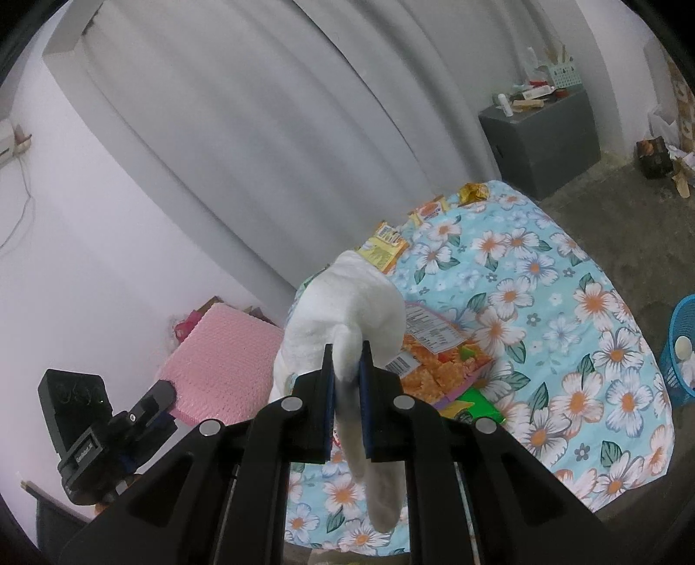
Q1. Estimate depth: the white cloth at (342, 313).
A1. 11.9 centimetres

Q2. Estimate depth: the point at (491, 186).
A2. 49.2 centimetres

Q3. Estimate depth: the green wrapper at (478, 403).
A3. 24.0 centimetres

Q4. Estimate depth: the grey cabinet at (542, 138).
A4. 78.0 centimetres

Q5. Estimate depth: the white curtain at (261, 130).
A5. 95.9 centimetres

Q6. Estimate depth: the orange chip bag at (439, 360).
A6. 27.5 centimetres

